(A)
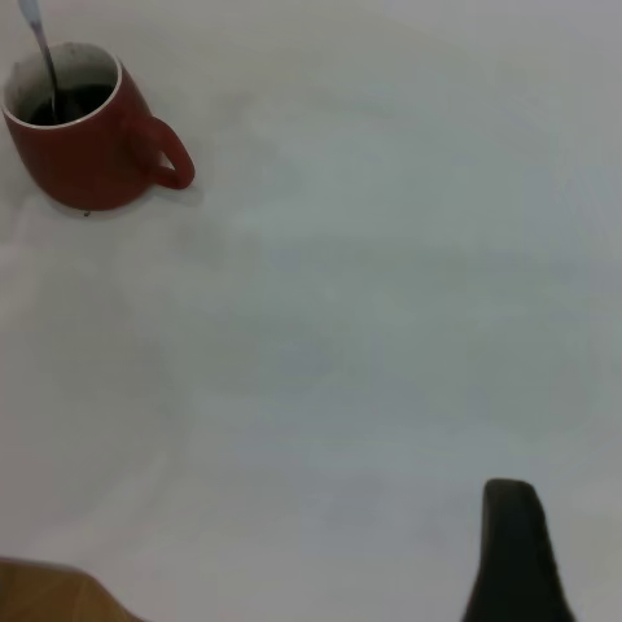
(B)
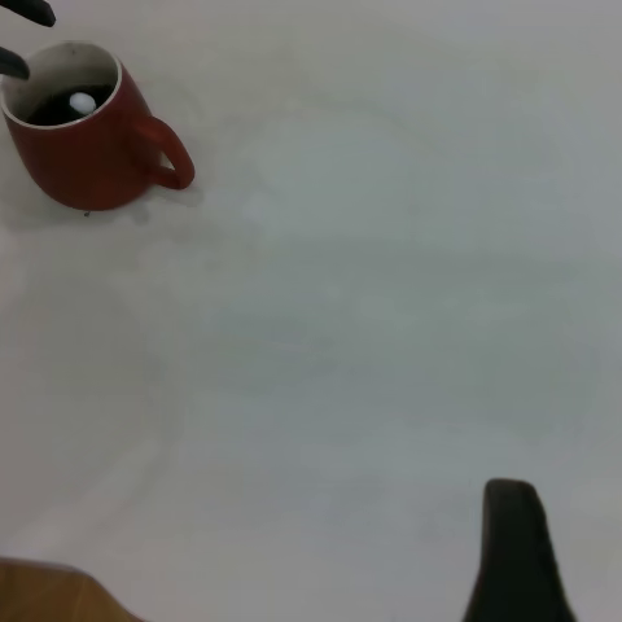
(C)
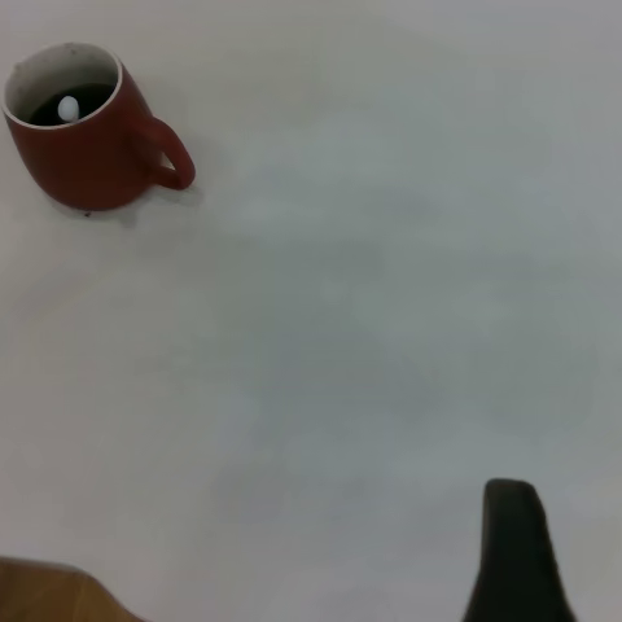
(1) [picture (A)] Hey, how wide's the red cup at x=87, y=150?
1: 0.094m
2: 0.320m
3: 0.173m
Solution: 1
